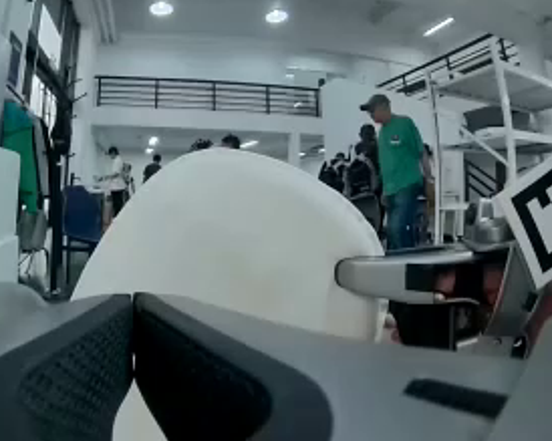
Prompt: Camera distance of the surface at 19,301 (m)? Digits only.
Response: 0.747

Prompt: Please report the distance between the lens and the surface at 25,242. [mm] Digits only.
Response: 2166

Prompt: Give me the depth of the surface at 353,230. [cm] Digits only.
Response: 28.4

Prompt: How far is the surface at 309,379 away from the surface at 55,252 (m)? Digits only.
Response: 2.408

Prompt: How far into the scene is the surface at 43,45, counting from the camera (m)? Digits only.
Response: 2.880

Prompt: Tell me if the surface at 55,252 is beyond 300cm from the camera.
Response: No.

